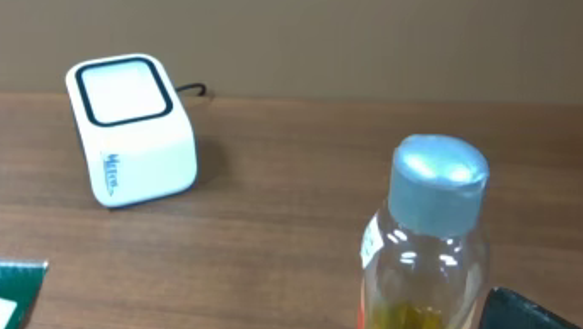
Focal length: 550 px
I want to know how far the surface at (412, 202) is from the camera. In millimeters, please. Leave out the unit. 199
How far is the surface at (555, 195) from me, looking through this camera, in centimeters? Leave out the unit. 48.2
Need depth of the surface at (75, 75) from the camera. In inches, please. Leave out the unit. 18.0
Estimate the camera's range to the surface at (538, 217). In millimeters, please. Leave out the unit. 453
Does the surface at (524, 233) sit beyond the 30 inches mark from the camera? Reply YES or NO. NO
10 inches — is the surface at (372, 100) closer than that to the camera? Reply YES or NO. NO
